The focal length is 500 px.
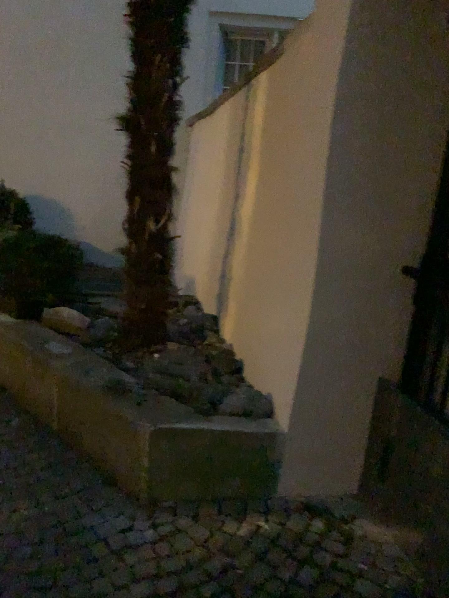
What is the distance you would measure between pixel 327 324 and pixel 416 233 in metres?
0.50

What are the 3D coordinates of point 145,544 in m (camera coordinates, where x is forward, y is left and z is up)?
(1.91, 0.30, -0.97)

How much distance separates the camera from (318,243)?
2008mm

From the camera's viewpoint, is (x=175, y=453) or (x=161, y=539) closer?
(x=161, y=539)

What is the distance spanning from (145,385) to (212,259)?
216 cm

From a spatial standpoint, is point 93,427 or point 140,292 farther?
point 140,292

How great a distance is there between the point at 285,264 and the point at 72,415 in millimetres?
1404

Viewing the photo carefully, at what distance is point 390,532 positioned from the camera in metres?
1.97

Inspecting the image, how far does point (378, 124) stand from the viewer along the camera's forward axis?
1.85 meters

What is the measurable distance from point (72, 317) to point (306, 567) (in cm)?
218

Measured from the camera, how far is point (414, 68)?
1.82 m

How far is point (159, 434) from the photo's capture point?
2.10 m

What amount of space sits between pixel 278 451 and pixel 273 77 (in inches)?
81.8

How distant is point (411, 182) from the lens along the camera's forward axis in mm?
1921

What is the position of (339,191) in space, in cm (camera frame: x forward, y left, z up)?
(191, -44, 39)

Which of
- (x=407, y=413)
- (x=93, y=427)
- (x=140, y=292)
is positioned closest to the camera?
(x=407, y=413)

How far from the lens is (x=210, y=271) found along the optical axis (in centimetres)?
452

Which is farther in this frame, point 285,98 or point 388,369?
point 285,98

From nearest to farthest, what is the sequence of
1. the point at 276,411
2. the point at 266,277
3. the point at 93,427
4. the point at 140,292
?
the point at 276,411 < the point at 93,427 < the point at 266,277 < the point at 140,292

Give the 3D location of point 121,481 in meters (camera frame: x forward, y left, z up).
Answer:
(2.30, 0.47, -0.87)

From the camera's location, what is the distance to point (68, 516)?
6.79 feet

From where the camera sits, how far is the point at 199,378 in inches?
103

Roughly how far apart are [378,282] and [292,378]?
22.7 inches
